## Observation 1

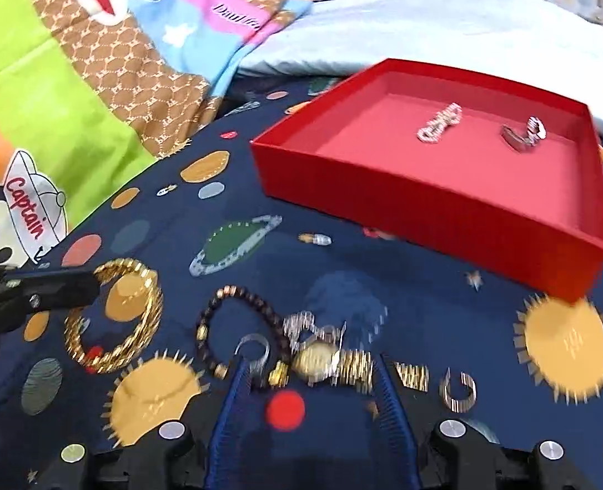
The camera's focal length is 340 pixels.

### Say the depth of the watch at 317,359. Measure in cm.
approx. 16.5 cm

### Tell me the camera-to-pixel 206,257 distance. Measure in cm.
approx. 24.2 cm

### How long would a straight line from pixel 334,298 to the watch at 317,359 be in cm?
approx. 4.2 cm

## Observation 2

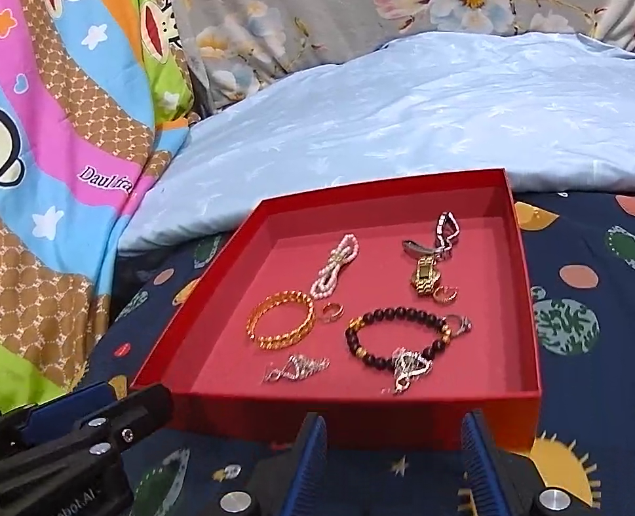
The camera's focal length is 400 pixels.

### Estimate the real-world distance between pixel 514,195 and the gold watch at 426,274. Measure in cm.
approx. 15.2 cm

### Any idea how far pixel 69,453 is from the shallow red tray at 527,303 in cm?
approx. 21.4 cm

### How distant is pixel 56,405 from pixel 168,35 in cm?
approx. 107.1 cm

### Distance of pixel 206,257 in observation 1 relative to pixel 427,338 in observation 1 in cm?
approx. 15.9 cm

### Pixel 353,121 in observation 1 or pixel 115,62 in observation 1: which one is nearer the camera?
pixel 353,121 in observation 1

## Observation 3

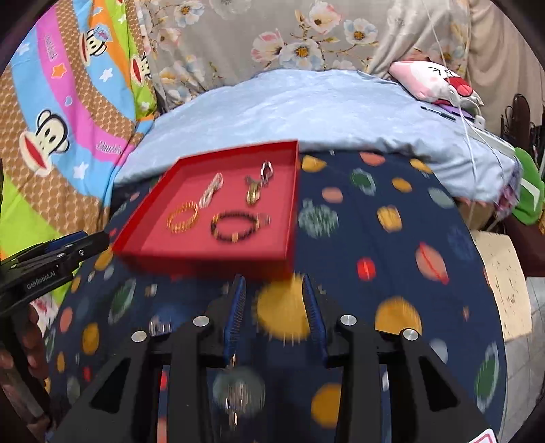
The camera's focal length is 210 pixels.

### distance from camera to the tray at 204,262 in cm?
approx. 19.9 cm

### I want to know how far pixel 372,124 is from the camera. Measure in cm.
approx. 38.9 cm

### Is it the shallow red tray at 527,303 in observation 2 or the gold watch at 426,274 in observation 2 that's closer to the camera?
the shallow red tray

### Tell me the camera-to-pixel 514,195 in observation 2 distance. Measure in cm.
approx. 36.2 cm

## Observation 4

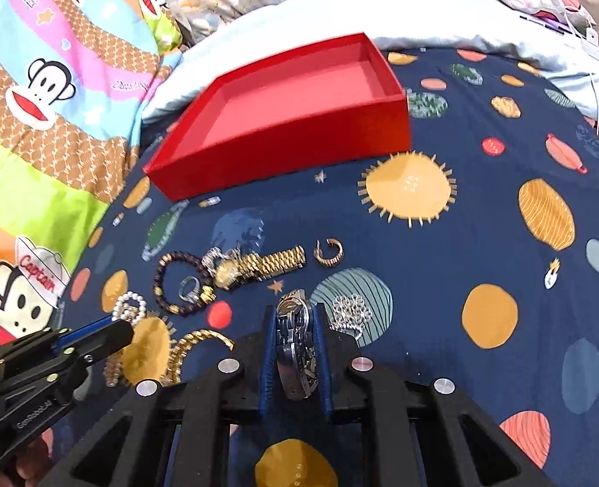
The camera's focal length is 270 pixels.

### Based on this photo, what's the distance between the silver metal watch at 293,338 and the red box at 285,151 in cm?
approx. 14.6 cm

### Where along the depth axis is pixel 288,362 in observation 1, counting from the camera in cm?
approx. 17.1 cm

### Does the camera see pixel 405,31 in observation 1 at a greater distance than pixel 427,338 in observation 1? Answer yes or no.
yes

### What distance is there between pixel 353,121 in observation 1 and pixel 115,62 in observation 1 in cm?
approx. 37.7 cm

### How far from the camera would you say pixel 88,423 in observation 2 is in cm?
approx. 11.6 cm

